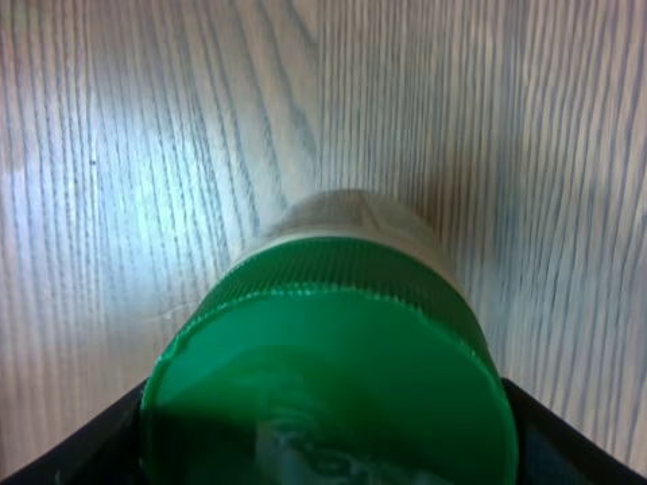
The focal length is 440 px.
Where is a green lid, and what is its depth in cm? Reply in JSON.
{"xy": [329, 311], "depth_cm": 6.6}
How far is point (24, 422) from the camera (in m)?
0.262
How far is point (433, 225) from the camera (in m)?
0.201
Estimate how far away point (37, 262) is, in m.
0.247
